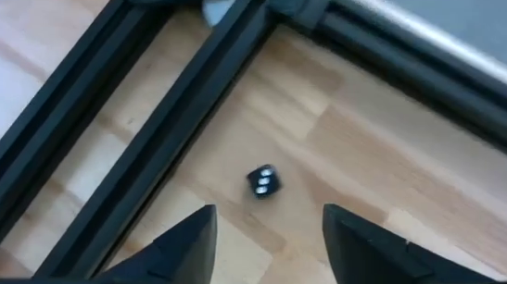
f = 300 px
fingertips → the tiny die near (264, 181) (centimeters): 3.2
